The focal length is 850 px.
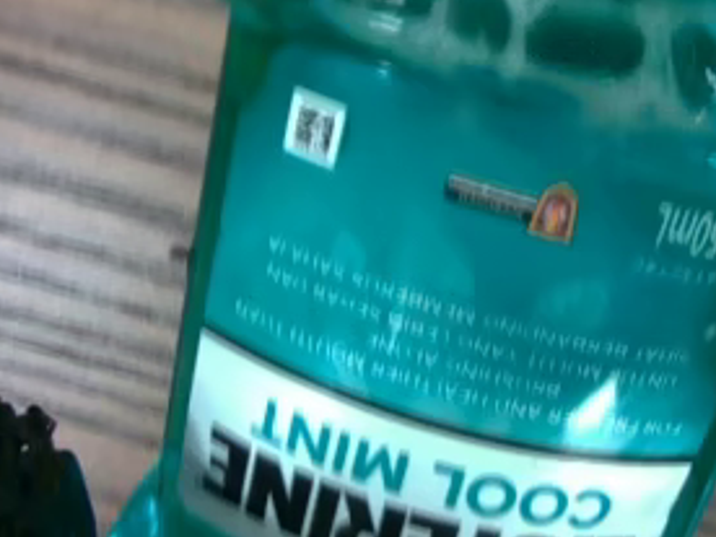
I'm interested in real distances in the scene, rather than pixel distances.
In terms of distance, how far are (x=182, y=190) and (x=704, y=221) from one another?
7.4 centimetres

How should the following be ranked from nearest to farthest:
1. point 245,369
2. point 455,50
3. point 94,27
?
point 455,50
point 245,369
point 94,27

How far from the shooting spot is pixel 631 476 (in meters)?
0.089

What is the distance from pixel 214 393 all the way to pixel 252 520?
0.050 ft

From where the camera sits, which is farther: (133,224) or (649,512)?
(133,224)

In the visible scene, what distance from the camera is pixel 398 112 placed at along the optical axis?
0.252ft

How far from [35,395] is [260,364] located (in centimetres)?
6.4

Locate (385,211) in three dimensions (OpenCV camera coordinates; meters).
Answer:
(0.003, -0.005, 0.080)

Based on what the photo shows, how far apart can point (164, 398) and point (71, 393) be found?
0.014 m

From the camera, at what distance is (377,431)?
8.9 centimetres

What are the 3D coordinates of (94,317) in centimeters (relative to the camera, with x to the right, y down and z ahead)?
(-3.8, 0.7, 13.4)

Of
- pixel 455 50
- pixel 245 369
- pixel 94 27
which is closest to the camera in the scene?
pixel 455 50

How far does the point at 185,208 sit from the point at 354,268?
0.049m

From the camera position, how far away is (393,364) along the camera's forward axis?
0.085 metres

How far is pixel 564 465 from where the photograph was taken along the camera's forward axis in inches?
3.45

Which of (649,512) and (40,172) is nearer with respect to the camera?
(649,512)

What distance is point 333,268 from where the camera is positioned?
0.084m

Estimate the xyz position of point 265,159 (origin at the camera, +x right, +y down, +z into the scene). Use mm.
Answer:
(-9, -11, 85)

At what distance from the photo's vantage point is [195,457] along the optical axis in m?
0.101

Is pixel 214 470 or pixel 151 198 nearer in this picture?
pixel 214 470

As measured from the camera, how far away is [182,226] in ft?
0.414

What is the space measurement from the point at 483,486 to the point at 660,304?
27 mm

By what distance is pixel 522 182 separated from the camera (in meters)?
0.077
